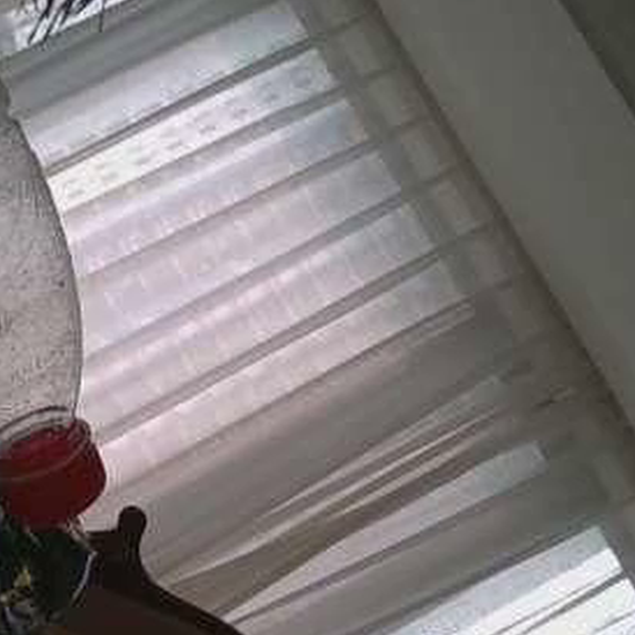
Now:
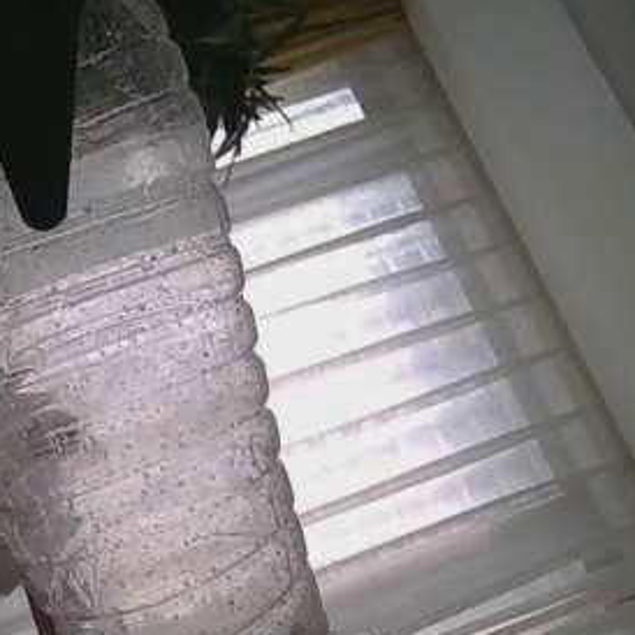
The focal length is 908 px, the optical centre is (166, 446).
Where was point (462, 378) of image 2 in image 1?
[366, 208]
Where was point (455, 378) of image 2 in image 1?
[359, 209]
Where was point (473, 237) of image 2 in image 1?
[362, 61]
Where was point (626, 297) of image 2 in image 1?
[517, 105]
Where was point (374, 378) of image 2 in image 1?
[278, 220]
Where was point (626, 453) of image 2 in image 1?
[530, 265]
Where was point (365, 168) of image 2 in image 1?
out of view
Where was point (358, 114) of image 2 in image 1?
out of view
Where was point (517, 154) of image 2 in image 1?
out of view
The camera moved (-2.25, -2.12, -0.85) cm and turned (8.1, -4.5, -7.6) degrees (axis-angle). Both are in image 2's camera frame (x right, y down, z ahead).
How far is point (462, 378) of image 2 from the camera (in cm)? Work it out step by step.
Same point in image 1: (366, 208)
Lens distortion: small
Corrected for the turn = (366, 208) rotated by (-8.1, 4.5, 7.6) degrees = (458, 370)
Disparity in y = 370 - 378 = -8 px, too small to triangulate
Depth: about 273.1 cm
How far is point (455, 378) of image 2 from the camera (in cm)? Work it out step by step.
Same point in image 1: (359, 209)
Lens distortion: small
Corrected for the turn = (359, 209) rotated by (-8.1, 4.5, 7.6) degrees = (450, 370)
Disparity in y = 370 - 378 = -8 px, too small to triangulate
Depth: about 273.2 cm
